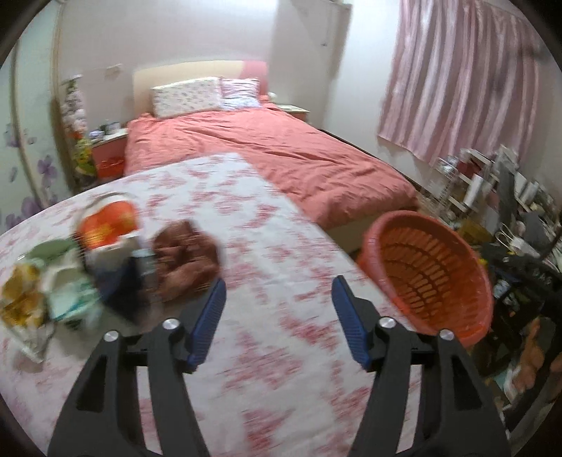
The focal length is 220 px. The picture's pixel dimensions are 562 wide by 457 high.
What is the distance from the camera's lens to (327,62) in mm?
2272

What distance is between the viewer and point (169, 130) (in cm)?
130.8

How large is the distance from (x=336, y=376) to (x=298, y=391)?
0.03 meters

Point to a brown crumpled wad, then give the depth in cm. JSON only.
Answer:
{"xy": [186, 260], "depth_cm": 19.2}

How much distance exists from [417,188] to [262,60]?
2.27m

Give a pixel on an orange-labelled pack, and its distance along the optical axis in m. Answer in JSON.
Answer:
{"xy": [109, 225], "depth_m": 0.171}

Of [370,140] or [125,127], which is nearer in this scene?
[125,127]

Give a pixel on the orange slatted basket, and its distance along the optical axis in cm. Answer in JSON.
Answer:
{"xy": [429, 267], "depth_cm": 38.7}

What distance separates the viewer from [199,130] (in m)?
1.31

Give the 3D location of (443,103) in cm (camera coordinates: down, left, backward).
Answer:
(-123.7, -160.2, -139.4)

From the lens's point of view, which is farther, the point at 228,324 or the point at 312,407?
the point at 228,324

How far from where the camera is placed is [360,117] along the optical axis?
2.42m

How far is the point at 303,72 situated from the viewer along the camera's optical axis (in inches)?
87.86

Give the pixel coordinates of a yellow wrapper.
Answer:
(21, 299)

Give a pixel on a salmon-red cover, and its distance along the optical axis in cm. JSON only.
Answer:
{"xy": [281, 151], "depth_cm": 112.7}

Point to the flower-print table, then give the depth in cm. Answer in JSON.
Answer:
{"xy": [281, 352], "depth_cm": 15.9}

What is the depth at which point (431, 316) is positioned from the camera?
36.6cm

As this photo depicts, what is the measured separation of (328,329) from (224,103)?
7.096ft

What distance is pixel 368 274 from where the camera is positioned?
0.26m

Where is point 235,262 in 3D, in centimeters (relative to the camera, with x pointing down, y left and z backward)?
(3.5, 4.7, -22.7)

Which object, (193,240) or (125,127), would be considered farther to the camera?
(125,127)

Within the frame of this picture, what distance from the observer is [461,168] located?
129.1 cm

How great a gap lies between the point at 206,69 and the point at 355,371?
93.66 inches
